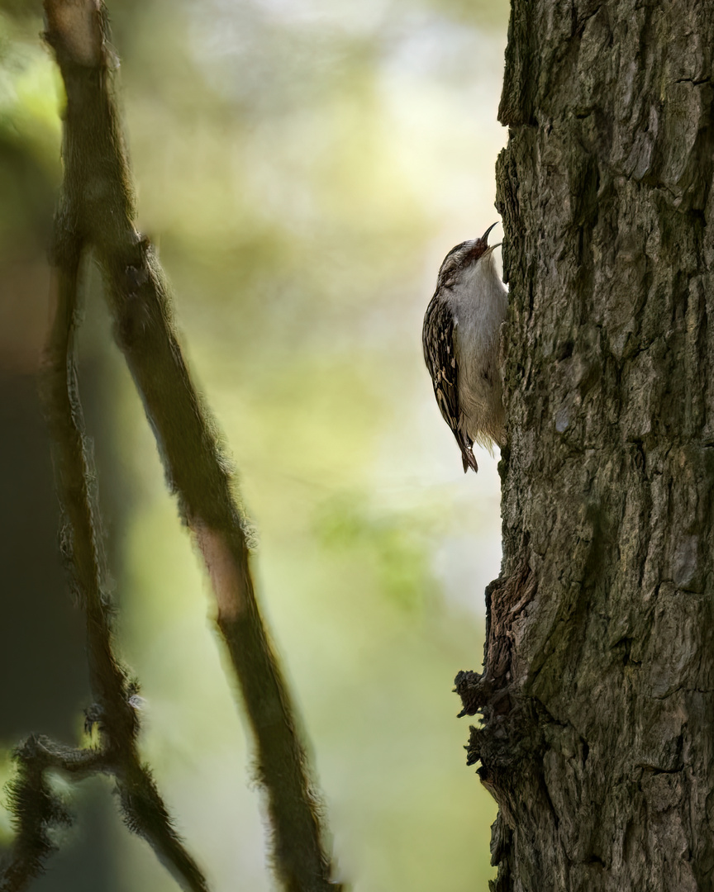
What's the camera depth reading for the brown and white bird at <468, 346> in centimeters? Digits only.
46

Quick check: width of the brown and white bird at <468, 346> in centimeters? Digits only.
3

